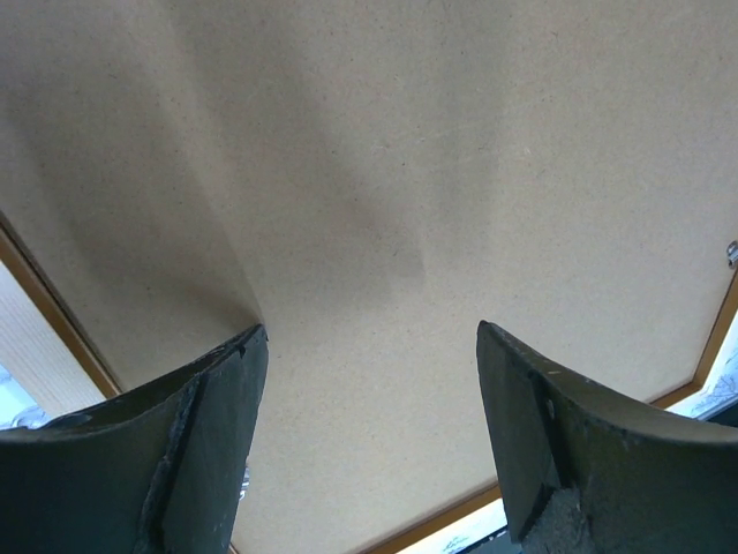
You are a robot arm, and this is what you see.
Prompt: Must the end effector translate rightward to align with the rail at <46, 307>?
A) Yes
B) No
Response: B

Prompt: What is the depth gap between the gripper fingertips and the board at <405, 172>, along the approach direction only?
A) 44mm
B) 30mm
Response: A

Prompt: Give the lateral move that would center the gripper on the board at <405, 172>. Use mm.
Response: 12mm right

